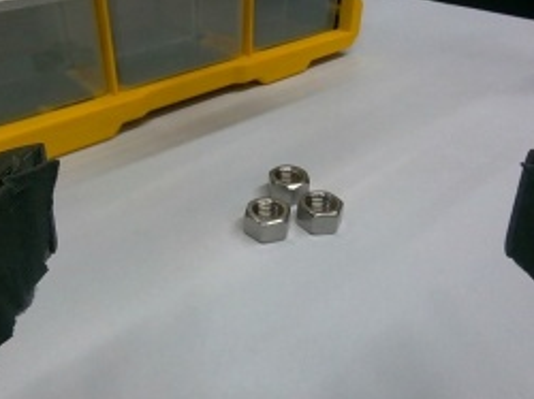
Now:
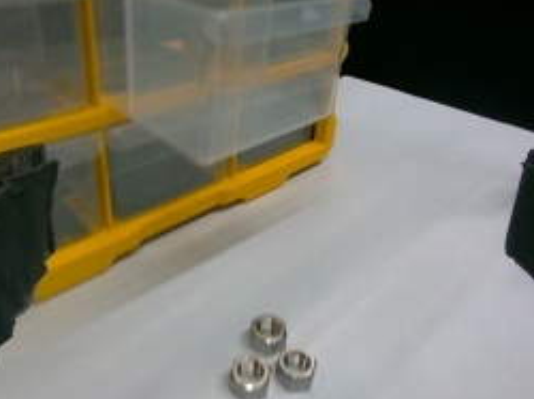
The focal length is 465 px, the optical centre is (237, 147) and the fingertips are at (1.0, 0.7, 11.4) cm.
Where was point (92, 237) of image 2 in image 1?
[97, 100]
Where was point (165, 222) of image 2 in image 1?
[176, 96]
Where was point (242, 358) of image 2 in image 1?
[259, 199]
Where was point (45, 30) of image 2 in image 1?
out of view
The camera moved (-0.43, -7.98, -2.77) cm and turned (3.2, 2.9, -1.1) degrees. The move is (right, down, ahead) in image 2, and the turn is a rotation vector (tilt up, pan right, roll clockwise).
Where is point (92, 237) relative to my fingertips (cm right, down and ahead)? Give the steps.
Match in image 1: (97, 100)
Lens distortion: small
With the camera's turn undone = (97, 100) rotated by (-3.2, -2.9, 1.1) degrees = (72, 123)
Parallax in y = 123 - 237 = -114 px
Pixels from centre = 123 - 147 = -24 px
Depth = (focal length * move down - pixels from centre * move ahead) / parallax = (465 * (-7.98) - (-24) * (-2.77)) / (-114) = (-3710.7 - 66.48) / (-114) = -3777.18 / (-114) = 33.1 cm
Right of the camera = (x - centre x) * depth / focal length = (92 - 237) * 33.1 / 465 = -10.3 cm
Down from the camera = (y - centre y) * depth / focal length = (237 - 147) * 33.1 / 465 = 6.4 cm
From the fingertips = (right, down, depth) - fingertips = (-10.3, 6.4, 33.1) - (1.0, 0.7, 11.4) = (-11.3, 5.7, 21.7) cm
Would closing now pinch that exact spot? no
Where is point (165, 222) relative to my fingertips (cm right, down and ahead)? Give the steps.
Match in image 1: (176, 96)
Lens distortion: small
With the camera's turn undone = (176, 96) rotated by (-3.2, -2.9, 1.1) degrees = (153, 120)
Parallax in y = 120 - 222 = -102 px
Pixels from centre = 120 - 147 = -27 px
Depth = (focal length * move down - pixels from centre * move ahead) / parallax = (465 * (-7.98) - (-27) * (-2.77)) / (-102) = (-3710.7 - 74.79) / (-102) = -3785.49 / (-102) = 37.1 cm
Right of the camera = (x - centre x) * depth / focal length = (165 - 237) * 37.1 / 465 = -5.7 cm
Down from the camera = (y - centre y) * depth / focal length = (222 - 147) * 37.1 / 465 = 6.0 cm
From the fingertips = (right, down, depth) - fingertips = (-5.7, 6.0, 37.1) - (1.0, 0.7, 11.4) = (-6.7, 5.3, 25.7) cm
Would closing now pinch that exact spot? no
